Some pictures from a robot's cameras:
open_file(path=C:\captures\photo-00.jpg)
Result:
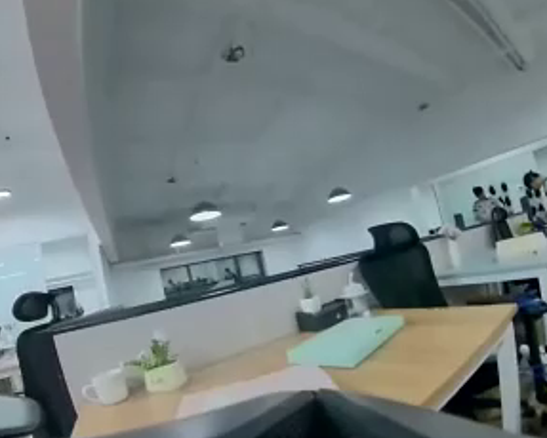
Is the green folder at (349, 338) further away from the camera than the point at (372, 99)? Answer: no
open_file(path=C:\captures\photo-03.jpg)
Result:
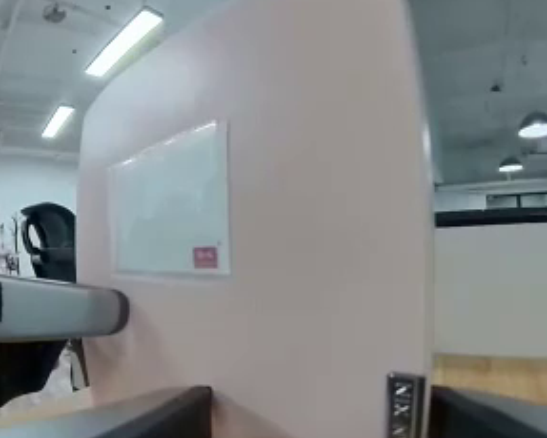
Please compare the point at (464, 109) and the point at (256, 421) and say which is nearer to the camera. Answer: the point at (256, 421)
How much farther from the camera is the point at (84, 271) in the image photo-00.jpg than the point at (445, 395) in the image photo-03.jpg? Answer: 4.71 m
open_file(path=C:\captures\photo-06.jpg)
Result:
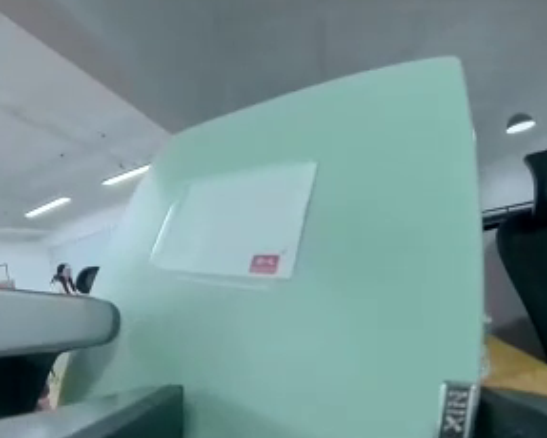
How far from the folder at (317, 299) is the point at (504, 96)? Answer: 6.14 m
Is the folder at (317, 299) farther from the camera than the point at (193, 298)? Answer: no
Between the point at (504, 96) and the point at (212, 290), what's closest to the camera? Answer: the point at (212, 290)
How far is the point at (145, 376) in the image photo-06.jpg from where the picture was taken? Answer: 0.11 m
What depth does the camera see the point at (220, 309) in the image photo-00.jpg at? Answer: 1.08 m
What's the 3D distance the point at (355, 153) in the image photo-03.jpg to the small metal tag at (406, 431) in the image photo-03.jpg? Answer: 0.07 m
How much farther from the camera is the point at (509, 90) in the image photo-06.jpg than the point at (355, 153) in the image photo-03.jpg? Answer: 3.85 m
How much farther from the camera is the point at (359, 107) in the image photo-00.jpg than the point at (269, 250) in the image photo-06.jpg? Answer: 4.53 m
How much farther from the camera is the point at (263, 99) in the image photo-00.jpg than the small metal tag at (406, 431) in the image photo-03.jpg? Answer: 4.03 m
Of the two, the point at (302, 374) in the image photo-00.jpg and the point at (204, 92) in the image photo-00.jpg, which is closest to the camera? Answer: the point at (302, 374) in the image photo-00.jpg
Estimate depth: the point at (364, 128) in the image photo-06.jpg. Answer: 0.11 m
